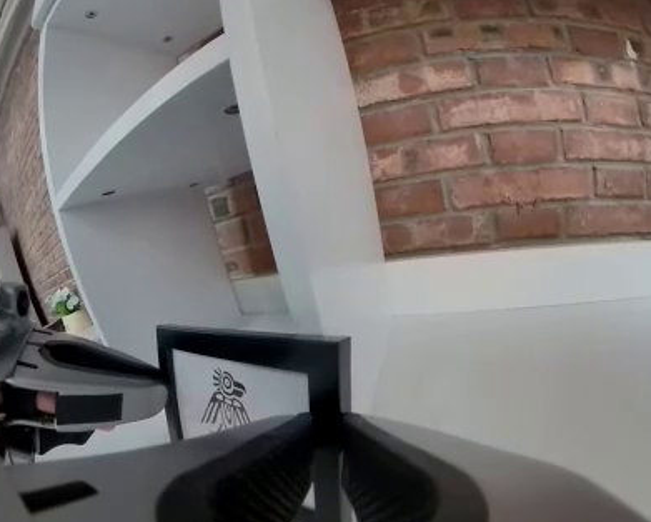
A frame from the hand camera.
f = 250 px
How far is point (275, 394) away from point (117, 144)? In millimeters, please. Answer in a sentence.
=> A straight line from point (275, 394) to point (117, 144) would be 184 mm long.
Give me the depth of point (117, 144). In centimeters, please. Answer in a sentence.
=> Point (117, 144) lies at roughly 13.2 cm from the camera.
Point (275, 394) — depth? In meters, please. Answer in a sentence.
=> The camera is separated from point (275, 394) by 0.116 m.
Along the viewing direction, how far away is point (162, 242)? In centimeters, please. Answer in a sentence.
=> From where the picture was taken, point (162, 242) is about 31.4 cm away.
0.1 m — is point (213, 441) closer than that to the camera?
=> Yes
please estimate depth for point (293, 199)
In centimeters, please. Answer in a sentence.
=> From the viewpoint of this photo, point (293, 199) is 10.8 cm away.
